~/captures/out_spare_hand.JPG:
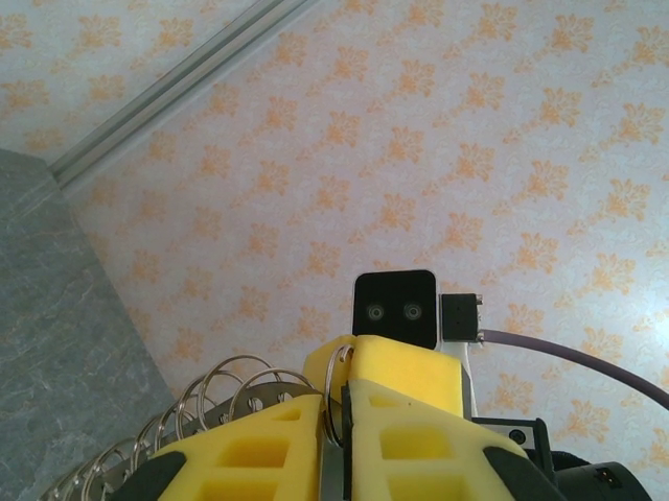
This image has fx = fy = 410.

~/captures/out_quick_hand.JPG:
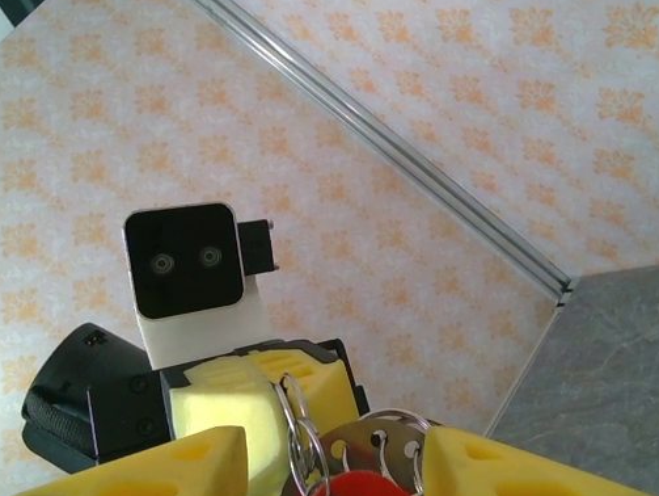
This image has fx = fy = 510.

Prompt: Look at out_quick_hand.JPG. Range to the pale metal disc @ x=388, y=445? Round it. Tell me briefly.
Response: I'd estimate 11 cm.

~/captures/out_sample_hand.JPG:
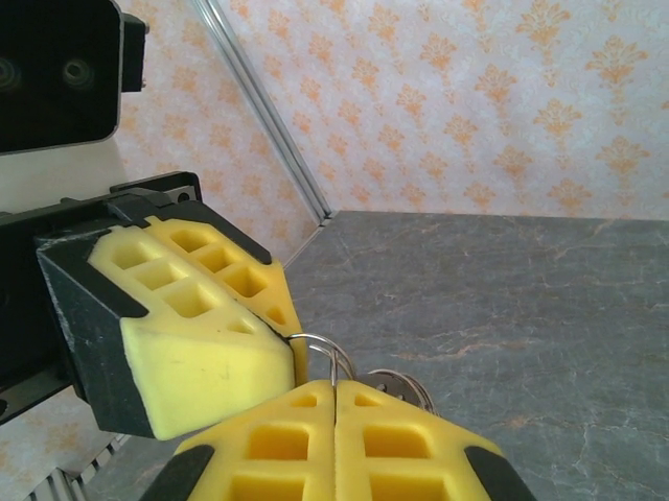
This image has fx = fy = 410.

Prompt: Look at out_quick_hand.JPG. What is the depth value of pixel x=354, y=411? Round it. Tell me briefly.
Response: The depth is 14 cm.

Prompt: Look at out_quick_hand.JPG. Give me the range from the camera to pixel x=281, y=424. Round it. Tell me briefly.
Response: It's 12 cm away.

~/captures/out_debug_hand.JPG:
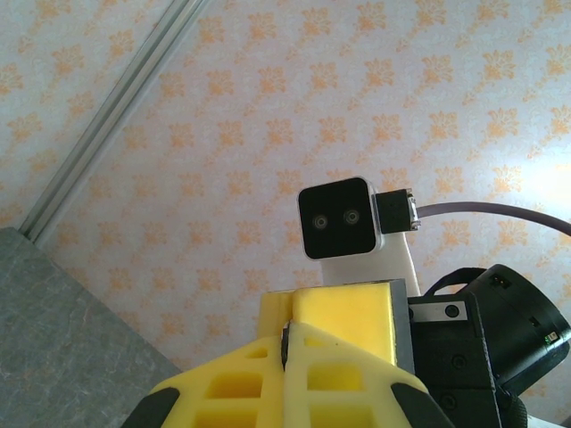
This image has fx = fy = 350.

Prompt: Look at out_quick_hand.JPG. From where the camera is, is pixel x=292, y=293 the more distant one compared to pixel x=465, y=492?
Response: yes

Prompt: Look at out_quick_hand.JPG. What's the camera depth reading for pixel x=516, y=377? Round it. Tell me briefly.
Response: It's about 78 cm away.

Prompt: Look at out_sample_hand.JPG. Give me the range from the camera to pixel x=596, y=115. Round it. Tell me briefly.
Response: Depth: 51 cm.

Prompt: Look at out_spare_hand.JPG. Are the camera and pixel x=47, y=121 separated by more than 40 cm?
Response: yes

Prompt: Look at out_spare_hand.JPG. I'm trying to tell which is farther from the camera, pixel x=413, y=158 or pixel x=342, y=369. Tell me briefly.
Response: Pixel x=413, y=158 is farther.

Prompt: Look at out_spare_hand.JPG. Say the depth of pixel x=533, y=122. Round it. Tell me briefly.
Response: The camera is 53 cm from pixel x=533, y=122.

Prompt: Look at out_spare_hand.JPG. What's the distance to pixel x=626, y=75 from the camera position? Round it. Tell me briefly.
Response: 51 cm from the camera.

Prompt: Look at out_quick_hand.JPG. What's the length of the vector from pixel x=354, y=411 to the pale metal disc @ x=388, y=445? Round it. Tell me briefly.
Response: ~3 cm

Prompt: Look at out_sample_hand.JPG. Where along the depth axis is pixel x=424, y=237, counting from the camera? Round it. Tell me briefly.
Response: I'd estimate 74 cm.

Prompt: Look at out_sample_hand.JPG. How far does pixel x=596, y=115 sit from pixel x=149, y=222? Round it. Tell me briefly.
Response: Close to 57 cm.

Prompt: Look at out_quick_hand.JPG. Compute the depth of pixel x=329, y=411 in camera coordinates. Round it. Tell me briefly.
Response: I'd estimate 13 cm.

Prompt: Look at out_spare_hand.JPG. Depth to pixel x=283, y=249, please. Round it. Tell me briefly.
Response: 60 cm.

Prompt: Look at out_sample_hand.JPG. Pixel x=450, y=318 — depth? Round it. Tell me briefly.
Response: Roughly 57 cm.

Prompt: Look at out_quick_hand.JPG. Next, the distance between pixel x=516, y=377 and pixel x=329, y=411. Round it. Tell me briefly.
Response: I get 73 cm.

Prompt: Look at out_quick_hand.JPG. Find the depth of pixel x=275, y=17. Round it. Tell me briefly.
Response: Roughly 79 cm.

